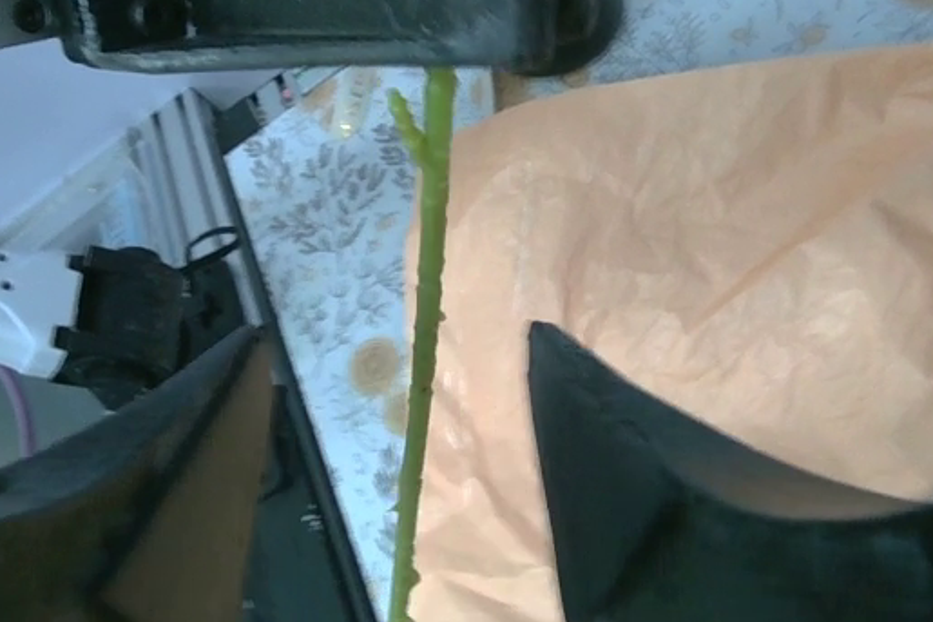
Question: side-to-side offset of the paper near (x=787, y=227) from fingertips
Answer: Right by 20.0 centimetres.

Question: find the forward offset of the paper near (x=787, y=227) from the fingertips along the approach axis
Answer: About 18.3 centimetres.

